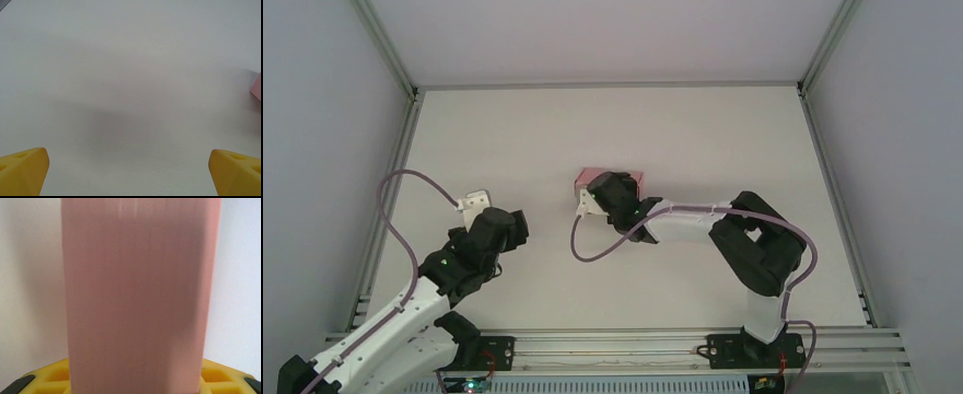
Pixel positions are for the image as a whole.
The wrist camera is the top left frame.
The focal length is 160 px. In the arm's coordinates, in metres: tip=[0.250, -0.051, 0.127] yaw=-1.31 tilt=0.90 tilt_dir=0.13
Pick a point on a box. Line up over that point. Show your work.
Box: at (257, 88)
Where the gripper would land: (116, 165)
Offset right in the picture ≈ 0.221 m
Offset up in the picture ≈ 0.115 m
Picture right, in the arm's axes = (cos(yaw), sin(yaw)) = (cos(-1.31), sin(-1.31)) = (0.258, -0.966)
Picture up, in the arm's axes = (-sin(yaw), cos(yaw)) = (0.966, 0.258)
Move = offset right × picture right + offset up × picture up = 0.221 × (0.258, -0.966) + 0.115 × (0.966, 0.258) = (0.168, -0.184) m
Target = tip + move = (0.250, -0.051) + (0.168, -0.184) = (0.418, -0.235) m
Distance to move = √(0.168² + (-0.184)²) = 0.249 m
Already lined up (within 0.02 m)? 0.249 ≥ 0.02, so no
